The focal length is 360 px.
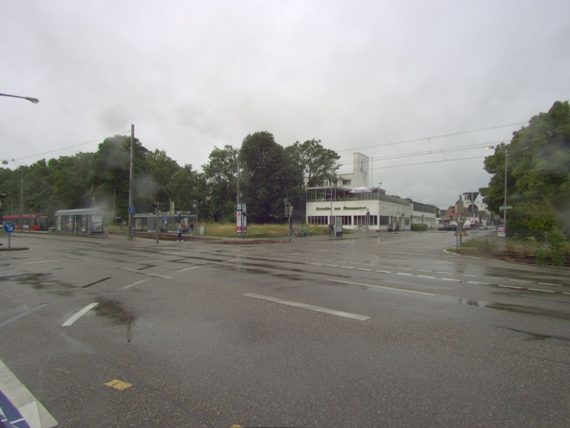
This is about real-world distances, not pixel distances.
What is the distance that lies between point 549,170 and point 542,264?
34.8 m

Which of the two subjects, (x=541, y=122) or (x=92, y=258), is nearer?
(x=92, y=258)

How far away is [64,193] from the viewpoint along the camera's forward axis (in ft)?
248

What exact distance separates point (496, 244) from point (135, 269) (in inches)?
813

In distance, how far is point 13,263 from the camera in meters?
12.9

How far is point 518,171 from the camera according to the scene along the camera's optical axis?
44.6 metres

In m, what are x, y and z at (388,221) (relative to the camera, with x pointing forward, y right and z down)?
(60.81, 17.45, 1.24)

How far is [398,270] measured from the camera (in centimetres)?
1246

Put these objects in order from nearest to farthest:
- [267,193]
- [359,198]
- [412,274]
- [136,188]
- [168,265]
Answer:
[412,274] → [168,265] → [359,198] → [267,193] → [136,188]

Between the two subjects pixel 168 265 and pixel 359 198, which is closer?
pixel 168 265

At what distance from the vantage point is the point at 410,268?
517 inches

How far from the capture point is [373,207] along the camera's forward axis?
5670cm

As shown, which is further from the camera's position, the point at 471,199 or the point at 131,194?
the point at 131,194

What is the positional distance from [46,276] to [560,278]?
1814 centimetres

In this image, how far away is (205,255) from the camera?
17169 mm

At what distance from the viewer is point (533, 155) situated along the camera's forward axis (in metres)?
47.6

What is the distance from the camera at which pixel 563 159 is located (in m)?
42.3

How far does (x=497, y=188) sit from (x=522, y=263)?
38.3 meters

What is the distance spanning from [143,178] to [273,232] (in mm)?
44405

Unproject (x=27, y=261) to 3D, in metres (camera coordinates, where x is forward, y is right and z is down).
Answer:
(13.46, -10.04, 1.82)

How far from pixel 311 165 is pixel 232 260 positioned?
61.3 meters

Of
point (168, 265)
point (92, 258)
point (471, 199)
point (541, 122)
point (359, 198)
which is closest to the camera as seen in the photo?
point (168, 265)

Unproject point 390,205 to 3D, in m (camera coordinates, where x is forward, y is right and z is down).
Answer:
(61.43, 18.00, -1.47)
